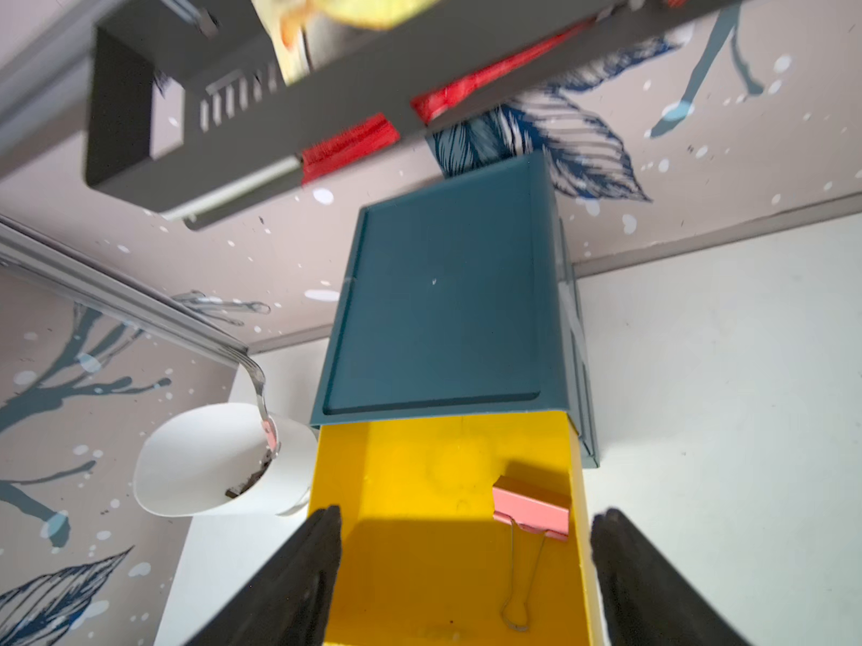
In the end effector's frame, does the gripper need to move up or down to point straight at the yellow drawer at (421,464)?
Down.
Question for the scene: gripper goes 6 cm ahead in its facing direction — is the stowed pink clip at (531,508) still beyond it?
Yes.
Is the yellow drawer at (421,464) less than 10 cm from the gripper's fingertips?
No.
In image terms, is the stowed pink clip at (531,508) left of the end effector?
No.
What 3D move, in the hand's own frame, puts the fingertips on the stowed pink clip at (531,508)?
4.4 cm right, 12.1 cm down and 9.9 cm forward.
